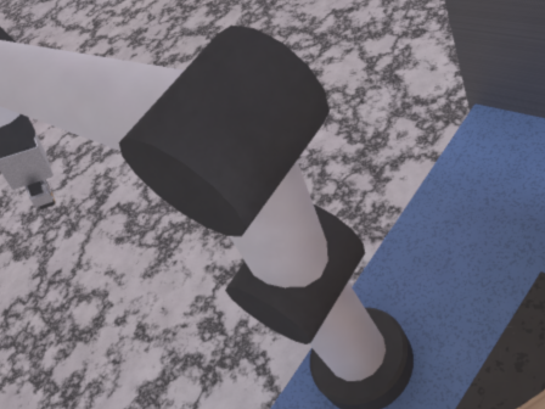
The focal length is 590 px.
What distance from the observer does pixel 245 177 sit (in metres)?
0.30

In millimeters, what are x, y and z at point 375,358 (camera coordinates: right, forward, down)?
(101, 570, 151)

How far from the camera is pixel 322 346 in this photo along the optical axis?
0.53 metres

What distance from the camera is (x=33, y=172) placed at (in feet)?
2.66

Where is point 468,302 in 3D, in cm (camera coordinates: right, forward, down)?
(21.3, 61.8, 10.7)

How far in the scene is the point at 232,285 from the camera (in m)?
0.46

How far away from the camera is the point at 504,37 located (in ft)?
2.19

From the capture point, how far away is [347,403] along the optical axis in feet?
1.89

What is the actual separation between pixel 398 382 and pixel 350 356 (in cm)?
6.8

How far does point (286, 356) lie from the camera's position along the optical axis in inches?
56.63

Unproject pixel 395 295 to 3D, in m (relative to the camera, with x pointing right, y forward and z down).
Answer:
(0.141, 0.663, 0.104)

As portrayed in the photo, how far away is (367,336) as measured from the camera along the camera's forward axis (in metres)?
0.55

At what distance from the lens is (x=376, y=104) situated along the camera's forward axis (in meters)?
1.86
